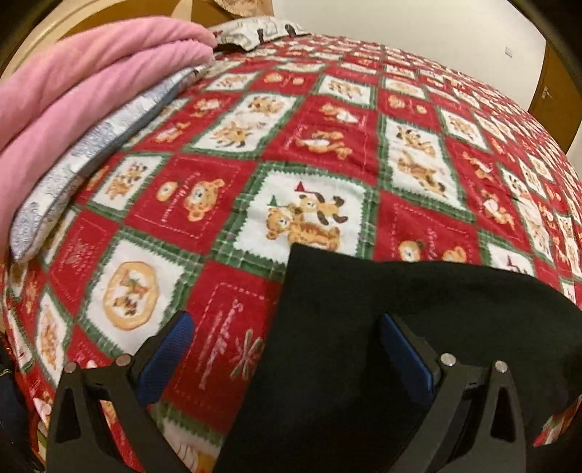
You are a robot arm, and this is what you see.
the surface at <325, 337> distance from viewpoint (cm): 10.6
nearest pick (the surface at <149, 323>, the surface at <365, 71>): surface at <149, 323>
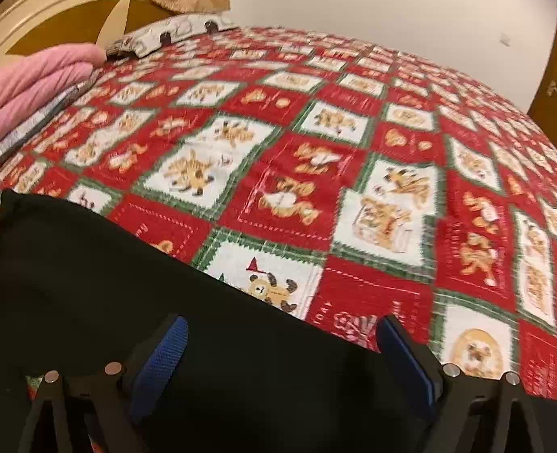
the surface at <273, 409> distance from viewpoint (cm): 9.7
nearest pick (the surface at <278, 87>, the surface at <387, 72>): surface at <278, 87>
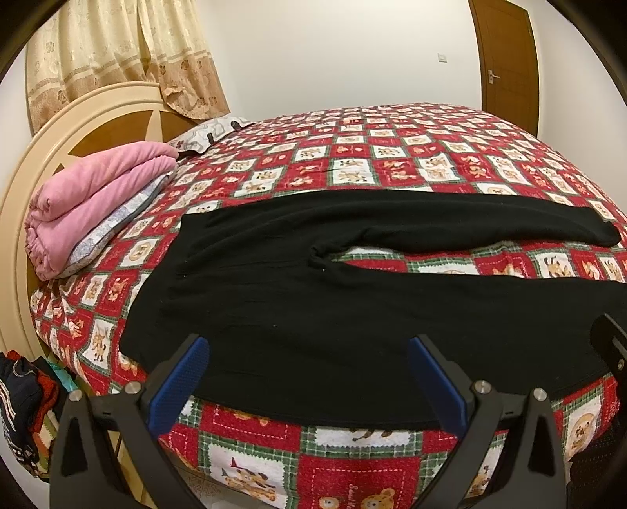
the surface at <279, 100> distance from viewpoint (cm): 183.4
nearest pick (the surface at <352, 187>, the surface at <416, 402>): surface at <416, 402>
